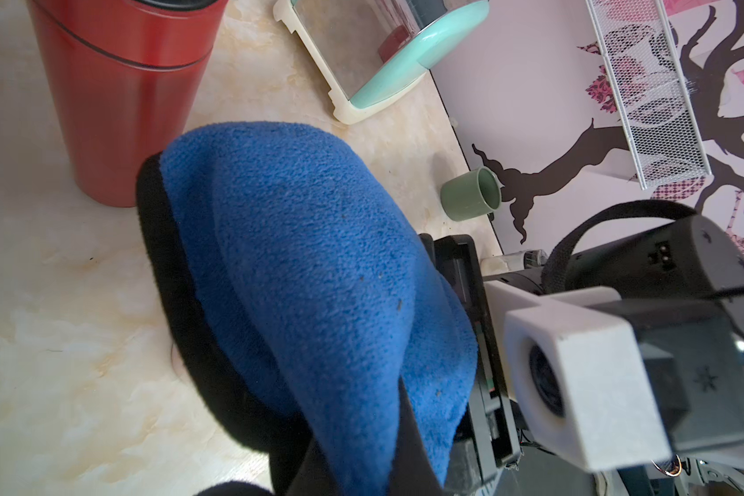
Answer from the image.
Estimate the actual length of the green cup. (in cm) -> 10.9
How wide does the green cup measure, in cm? -> 7.5
Next: the green cup or the soft blue fleece cloth, which is closer to the camera? -> soft blue fleece cloth
